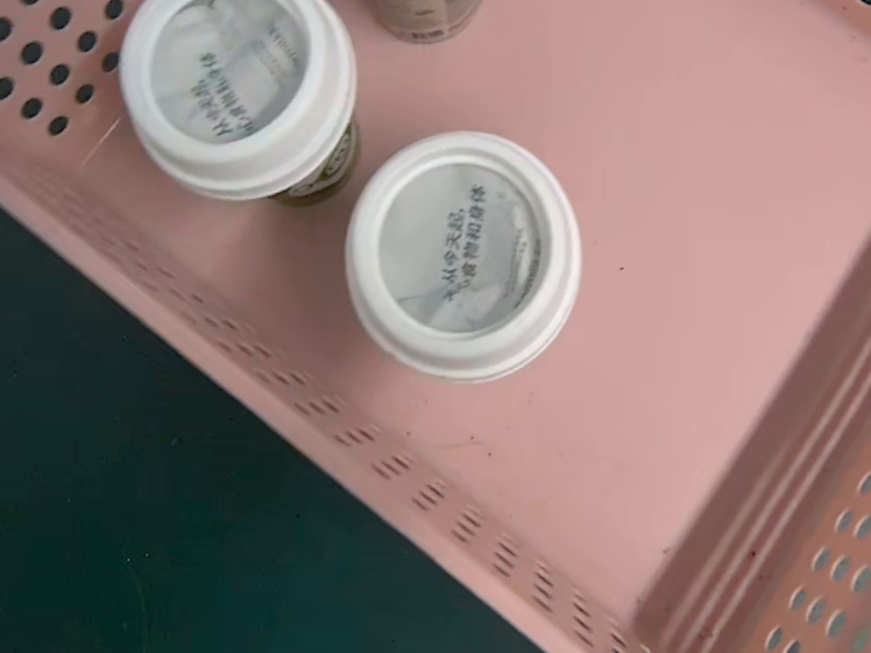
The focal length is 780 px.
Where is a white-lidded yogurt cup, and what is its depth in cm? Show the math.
Pixel: (466, 224)
Edges: (463, 132), (463, 380)
Apparent size = 380 - 132 = 248 px
Actual size ≈ 6.8 cm
Distance from the camera = focal length × actual size / apparent size = 780 × 6.8 / 248 = 21.4 cm
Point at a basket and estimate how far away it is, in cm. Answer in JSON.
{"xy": [869, 121], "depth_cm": 31.1}
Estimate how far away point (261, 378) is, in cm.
22.7
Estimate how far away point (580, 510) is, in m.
0.286
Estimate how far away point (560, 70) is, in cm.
31.3
